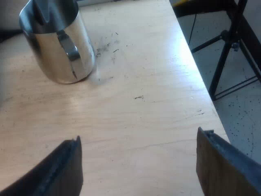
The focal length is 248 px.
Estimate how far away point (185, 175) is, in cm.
27.0
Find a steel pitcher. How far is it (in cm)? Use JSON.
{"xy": [57, 44], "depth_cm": 28.4}
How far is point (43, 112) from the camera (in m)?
0.325
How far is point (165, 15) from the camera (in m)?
0.414
